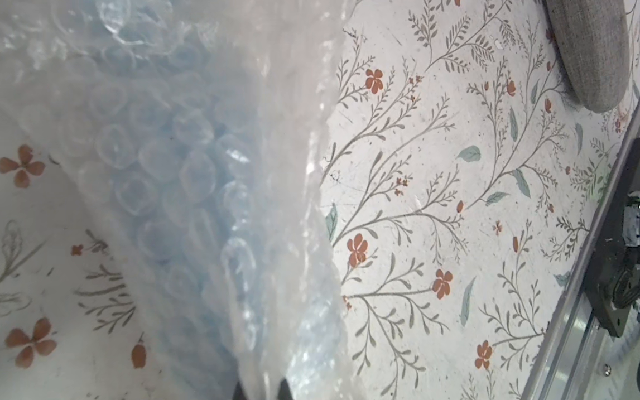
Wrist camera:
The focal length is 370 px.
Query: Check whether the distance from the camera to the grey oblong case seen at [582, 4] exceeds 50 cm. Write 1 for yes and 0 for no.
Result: 0
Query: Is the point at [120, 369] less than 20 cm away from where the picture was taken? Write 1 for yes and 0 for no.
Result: 1
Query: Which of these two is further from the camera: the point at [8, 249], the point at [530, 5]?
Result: The point at [530, 5].
